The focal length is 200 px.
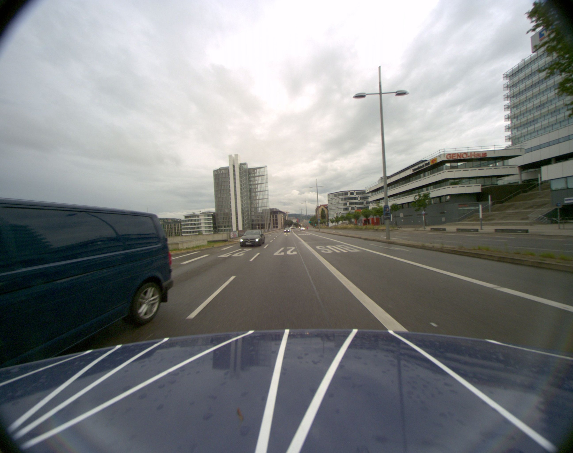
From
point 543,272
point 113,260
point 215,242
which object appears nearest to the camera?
point 113,260

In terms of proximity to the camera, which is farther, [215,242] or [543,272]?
[215,242]

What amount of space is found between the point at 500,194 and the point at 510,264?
2297 inches

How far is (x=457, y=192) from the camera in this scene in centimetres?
4909

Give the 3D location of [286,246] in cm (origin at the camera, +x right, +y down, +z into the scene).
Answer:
(-9, 148, 1705)

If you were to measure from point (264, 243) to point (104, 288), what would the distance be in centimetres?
1720

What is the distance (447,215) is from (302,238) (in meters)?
45.0

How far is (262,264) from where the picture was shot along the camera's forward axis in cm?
917

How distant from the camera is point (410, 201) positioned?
65.0 metres

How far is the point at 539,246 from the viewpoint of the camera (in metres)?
11.8

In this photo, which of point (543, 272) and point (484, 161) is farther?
point (484, 161)

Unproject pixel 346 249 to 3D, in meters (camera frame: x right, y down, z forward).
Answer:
(3.97, 1.40, 13.49)

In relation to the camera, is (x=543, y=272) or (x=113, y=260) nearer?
(x=113, y=260)

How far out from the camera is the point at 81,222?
259 cm

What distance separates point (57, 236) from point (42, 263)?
343mm

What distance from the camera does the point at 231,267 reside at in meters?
8.70

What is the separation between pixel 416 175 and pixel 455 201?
14660 millimetres

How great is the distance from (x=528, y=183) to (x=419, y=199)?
21.8 metres

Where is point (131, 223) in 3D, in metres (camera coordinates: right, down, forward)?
(-2.62, -0.09, 3.38)

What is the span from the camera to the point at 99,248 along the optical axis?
8.90 feet

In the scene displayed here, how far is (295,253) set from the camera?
42.0 ft

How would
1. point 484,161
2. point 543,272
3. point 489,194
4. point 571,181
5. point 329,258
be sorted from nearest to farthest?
point 543,272 < point 329,258 < point 571,181 < point 489,194 < point 484,161

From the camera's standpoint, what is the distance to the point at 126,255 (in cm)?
310
